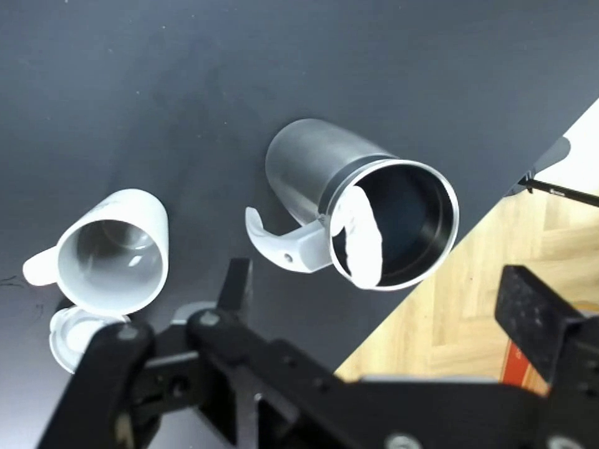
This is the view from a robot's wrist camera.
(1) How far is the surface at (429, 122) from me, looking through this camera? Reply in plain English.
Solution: Looks like 51.7 cm.
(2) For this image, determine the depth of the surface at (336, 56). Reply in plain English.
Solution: Maybe 47.2 cm.
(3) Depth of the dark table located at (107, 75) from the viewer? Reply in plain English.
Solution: That's 43.0 cm.
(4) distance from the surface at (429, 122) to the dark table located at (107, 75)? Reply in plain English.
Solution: About 33.9 cm apart.
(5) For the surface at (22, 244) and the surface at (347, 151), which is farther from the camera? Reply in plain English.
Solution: I'd go with the surface at (22, 244).
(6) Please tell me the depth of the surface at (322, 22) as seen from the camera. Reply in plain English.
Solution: I'd say 46.0 cm.
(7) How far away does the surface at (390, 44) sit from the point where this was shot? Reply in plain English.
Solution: Roughly 48.1 cm from the viewpoint.
